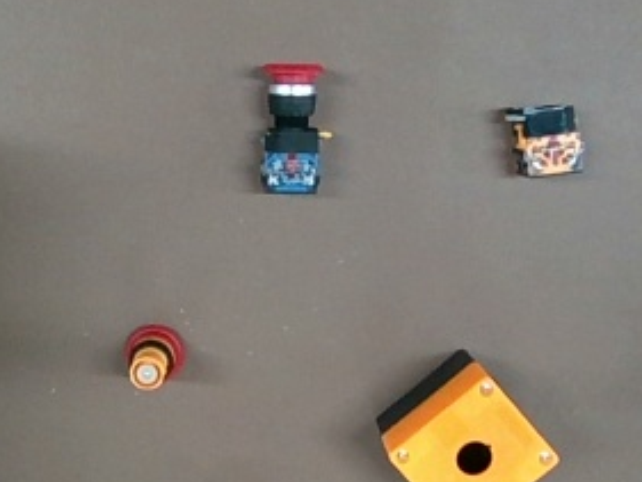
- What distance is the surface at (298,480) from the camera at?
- 59.8 centimetres
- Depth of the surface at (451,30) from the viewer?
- 56.0 centimetres
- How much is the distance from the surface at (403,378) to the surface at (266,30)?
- 24.2 centimetres
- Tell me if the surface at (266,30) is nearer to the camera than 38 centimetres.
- No
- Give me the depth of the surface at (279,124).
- 54.0 centimetres
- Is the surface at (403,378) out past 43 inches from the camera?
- No
